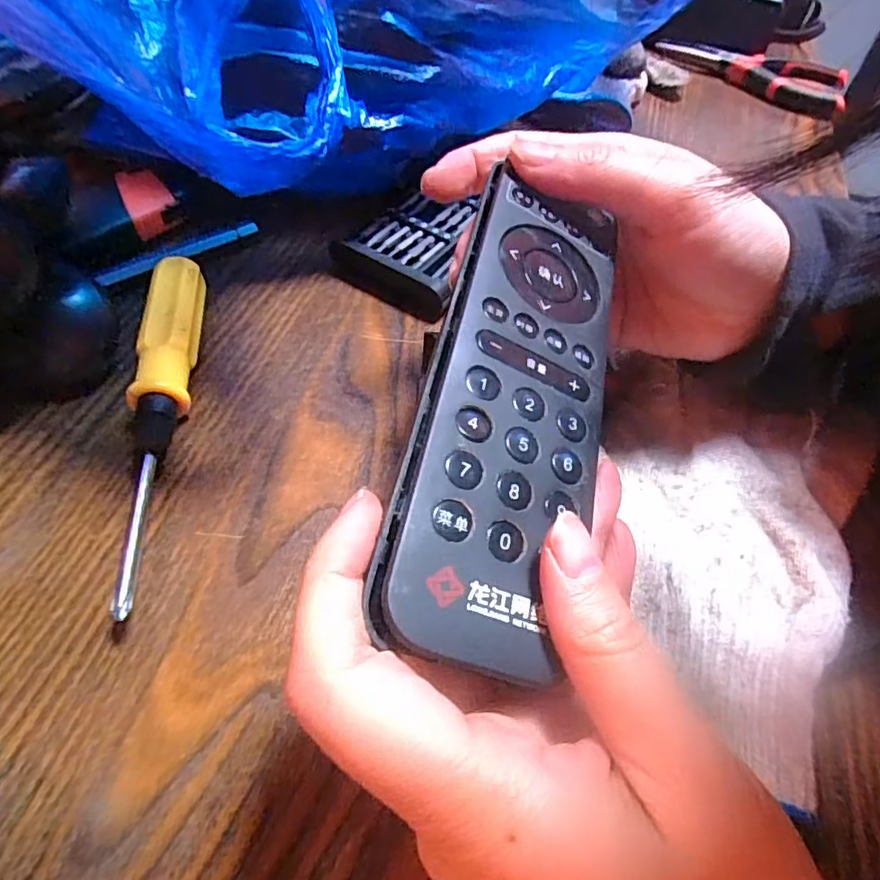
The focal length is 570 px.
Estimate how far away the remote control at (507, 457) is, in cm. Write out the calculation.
Edges: (547, 195), (453, 664)
Actual size parallel to the image plane ~ 12.6 cm
Size in the image = sqrt((547 - 453)**2 + (664 - 195)**2) = 478 px
Distance from the camera = focal length * actual size / size in the image = 570 * 12.6 / 478 = 15.0 cm
